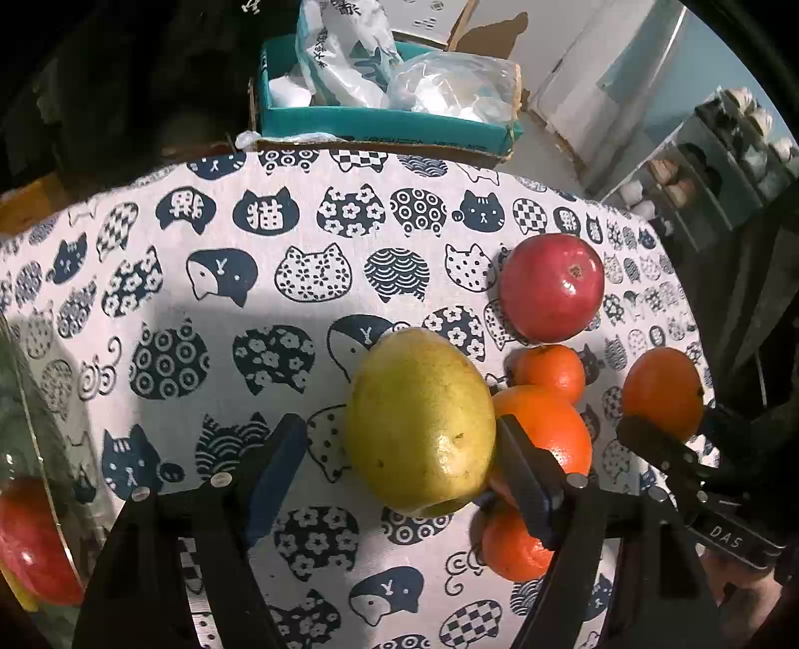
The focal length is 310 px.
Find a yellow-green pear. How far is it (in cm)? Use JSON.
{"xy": [422, 422], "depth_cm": 9.1}
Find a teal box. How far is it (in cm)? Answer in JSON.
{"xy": [380, 125], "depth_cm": 27.7}
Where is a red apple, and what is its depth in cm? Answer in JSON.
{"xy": [552, 287], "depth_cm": 15.7}
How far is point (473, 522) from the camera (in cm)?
14.4
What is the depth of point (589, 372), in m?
0.22
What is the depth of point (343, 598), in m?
0.10
